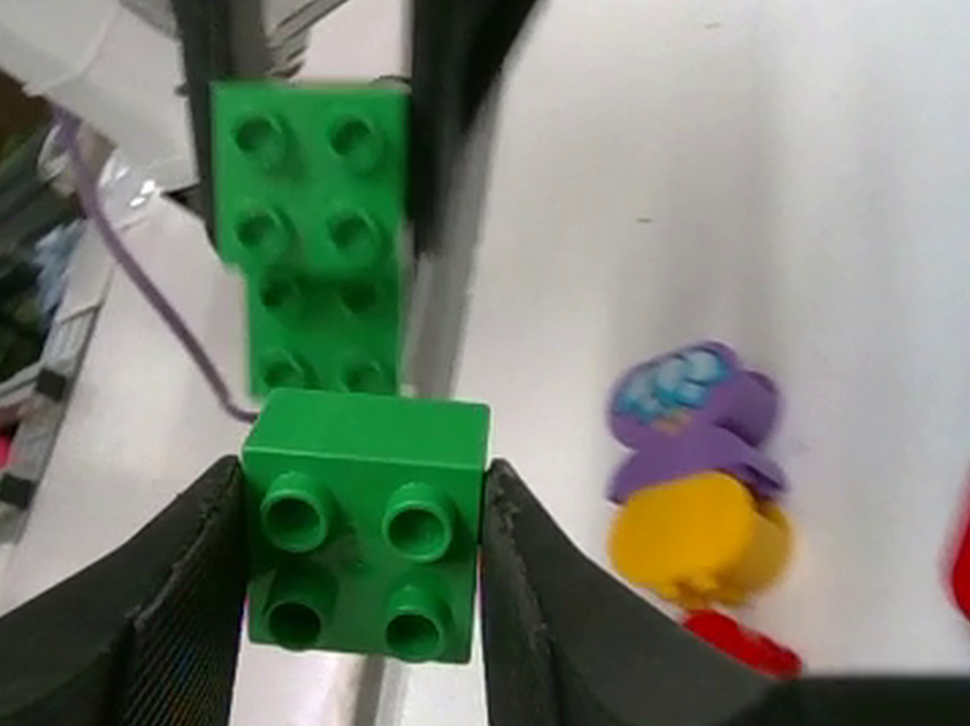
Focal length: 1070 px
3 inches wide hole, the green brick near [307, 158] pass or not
yes
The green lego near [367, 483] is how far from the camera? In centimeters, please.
It's roughly 13.5 centimeters from the lens.
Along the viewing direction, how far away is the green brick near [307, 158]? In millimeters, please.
The camera is 180 millimeters from the green brick near [307, 158].
